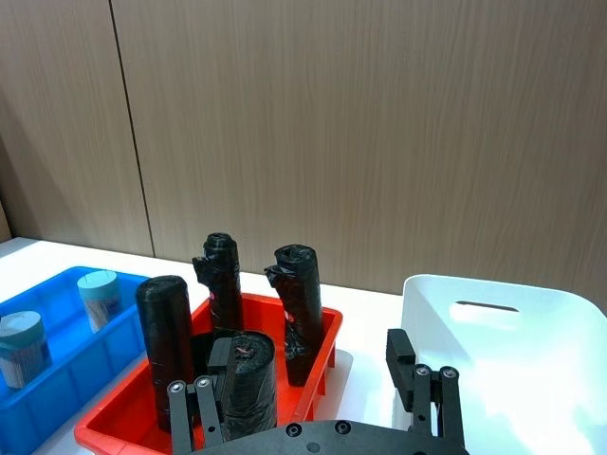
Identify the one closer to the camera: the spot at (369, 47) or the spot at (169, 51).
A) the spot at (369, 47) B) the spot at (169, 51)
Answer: A
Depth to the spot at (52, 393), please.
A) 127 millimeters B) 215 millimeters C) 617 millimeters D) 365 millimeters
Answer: D
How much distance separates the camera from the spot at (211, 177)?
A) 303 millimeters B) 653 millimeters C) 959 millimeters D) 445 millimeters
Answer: B
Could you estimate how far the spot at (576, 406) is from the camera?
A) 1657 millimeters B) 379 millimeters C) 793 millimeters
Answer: B
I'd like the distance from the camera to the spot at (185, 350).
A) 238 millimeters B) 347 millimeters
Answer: B
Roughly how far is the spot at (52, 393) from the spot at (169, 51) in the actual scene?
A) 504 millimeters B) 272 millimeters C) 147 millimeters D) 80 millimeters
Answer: A
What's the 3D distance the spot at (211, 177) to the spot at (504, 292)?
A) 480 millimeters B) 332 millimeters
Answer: A
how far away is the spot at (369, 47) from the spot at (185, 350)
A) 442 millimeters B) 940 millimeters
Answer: A
